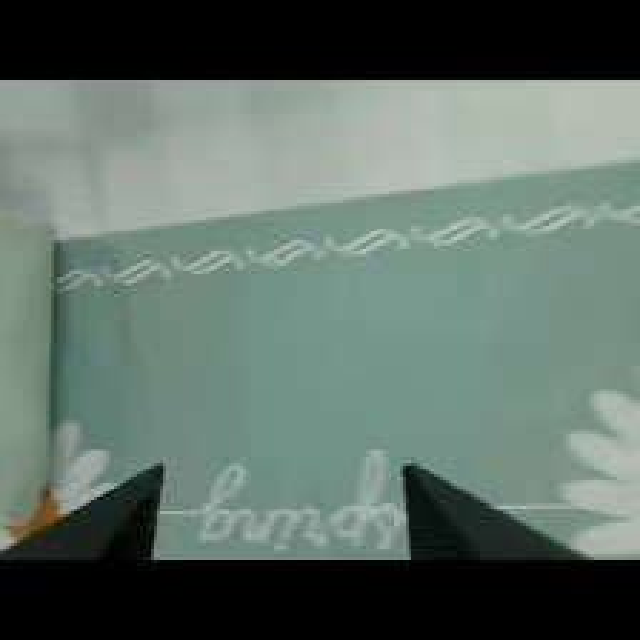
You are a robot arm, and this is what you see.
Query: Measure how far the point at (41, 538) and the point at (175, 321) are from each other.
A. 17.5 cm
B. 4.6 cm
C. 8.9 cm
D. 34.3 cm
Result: A.
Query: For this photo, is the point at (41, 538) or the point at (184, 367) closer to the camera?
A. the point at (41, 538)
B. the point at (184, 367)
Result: A.
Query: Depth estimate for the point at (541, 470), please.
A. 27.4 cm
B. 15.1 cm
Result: A.
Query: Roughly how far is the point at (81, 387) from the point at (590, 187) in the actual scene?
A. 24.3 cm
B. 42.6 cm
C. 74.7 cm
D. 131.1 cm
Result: A.
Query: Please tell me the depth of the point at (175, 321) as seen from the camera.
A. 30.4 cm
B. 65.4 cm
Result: A.
